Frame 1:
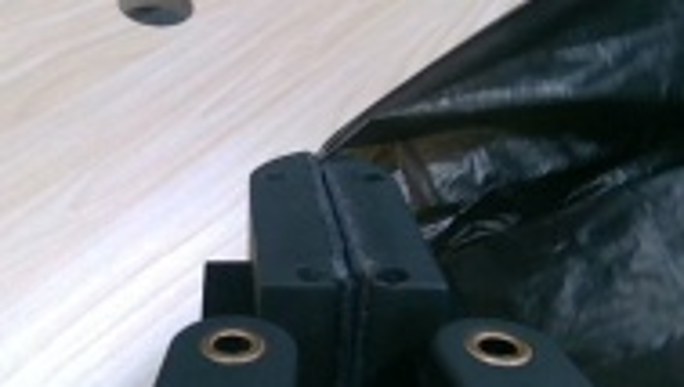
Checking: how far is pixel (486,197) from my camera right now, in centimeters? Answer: 15.9 centimetres
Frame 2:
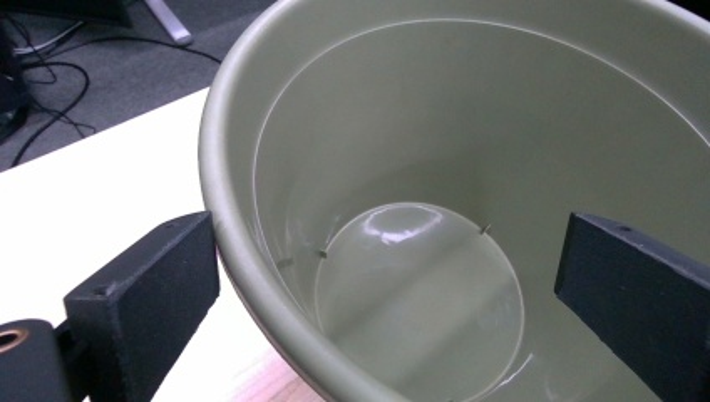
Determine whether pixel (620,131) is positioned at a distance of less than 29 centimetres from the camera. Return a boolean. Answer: true
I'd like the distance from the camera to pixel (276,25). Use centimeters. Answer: 14.2 centimetres
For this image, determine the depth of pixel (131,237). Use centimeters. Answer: 30.8 centimetres
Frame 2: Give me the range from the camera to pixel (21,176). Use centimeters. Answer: 33.8 centimetres
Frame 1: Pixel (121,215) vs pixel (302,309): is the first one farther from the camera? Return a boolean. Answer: true
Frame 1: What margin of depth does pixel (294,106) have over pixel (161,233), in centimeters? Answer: 8.8 centimetres
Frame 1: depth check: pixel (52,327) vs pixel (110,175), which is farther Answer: pixel (110,175)
